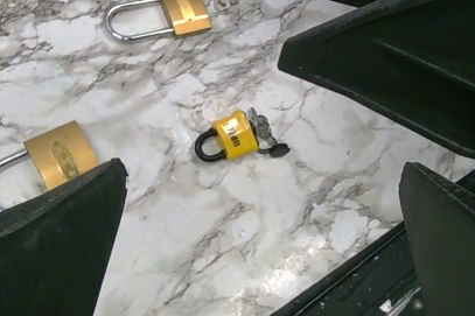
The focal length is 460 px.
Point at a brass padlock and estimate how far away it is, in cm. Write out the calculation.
Pixel: (183, 6)
Opposite edges: (105, 24), (205, 7)
Apparent size = √((205 - 105)² + (24 - 7)²) = 101 px
Actual size ≈ 11.3 cm
Depth = focal length · actual size / apparent size = 460 · 11.3 / 101 = 51.5 cm
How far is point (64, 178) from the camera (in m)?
0.417
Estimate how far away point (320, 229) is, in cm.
52.4
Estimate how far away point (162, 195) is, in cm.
46.7
